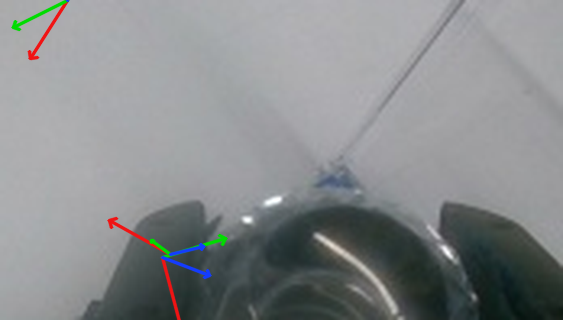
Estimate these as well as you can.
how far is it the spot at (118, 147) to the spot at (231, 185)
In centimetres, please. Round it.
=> 3 centimetres
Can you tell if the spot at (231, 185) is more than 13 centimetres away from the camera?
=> yes
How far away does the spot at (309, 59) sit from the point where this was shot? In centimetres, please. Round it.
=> 20 centimetres
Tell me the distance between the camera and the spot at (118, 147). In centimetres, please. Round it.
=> 18 centimetres
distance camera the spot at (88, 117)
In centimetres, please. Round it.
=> 18 centimetres
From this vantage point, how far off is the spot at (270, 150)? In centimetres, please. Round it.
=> 18 centimetres
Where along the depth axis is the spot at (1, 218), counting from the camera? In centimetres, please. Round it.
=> 16 centimetres
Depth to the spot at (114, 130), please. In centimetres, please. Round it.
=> 18 centimetres
